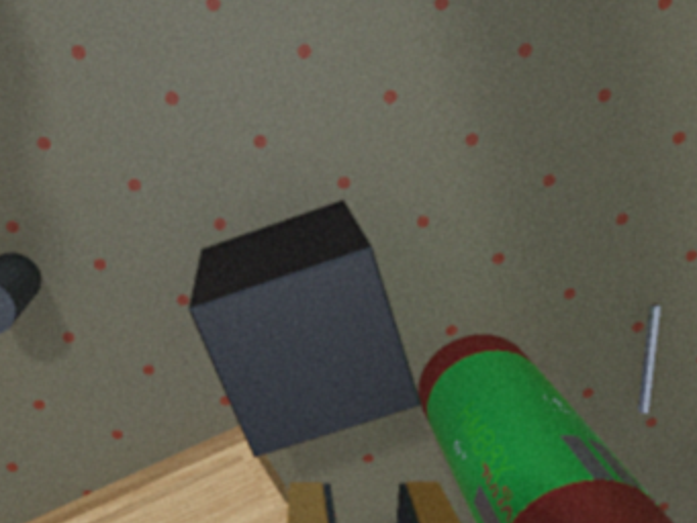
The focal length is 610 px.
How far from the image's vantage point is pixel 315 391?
7.75 inches

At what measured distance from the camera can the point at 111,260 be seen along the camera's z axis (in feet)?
0.756

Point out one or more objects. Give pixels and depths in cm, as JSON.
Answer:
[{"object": "cube", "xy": [301, 329], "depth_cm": 18.9}]

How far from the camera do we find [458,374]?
0.806 feet

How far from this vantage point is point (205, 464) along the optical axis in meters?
0.254

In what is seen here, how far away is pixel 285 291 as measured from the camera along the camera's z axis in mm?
183

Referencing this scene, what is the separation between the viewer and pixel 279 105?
221 mm

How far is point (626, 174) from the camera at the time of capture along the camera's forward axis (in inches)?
9.93

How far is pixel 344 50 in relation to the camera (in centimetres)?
21.8

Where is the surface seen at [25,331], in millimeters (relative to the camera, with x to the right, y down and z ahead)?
(-131, 29, 235)
